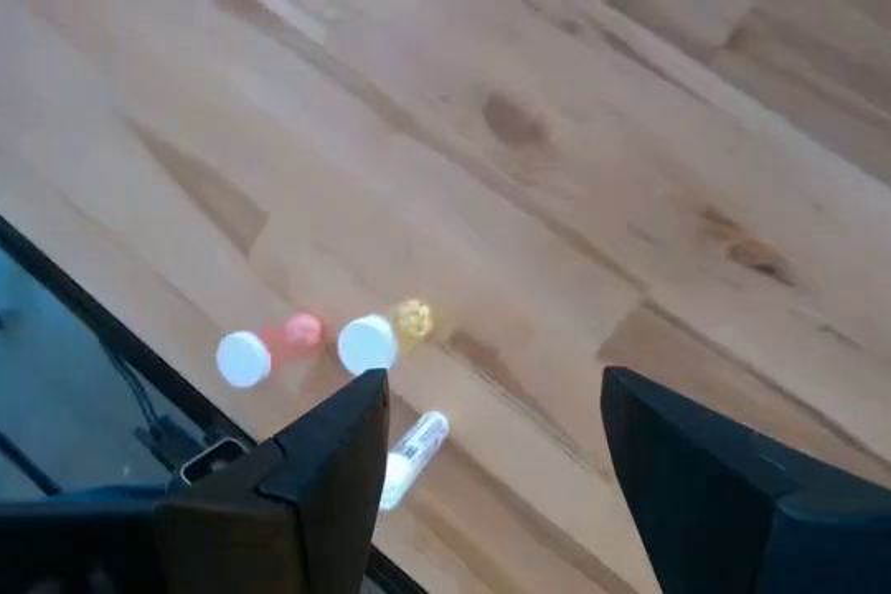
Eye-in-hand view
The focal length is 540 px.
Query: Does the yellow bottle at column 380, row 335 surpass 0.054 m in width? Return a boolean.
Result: False
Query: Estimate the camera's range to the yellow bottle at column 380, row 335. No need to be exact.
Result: 9 in
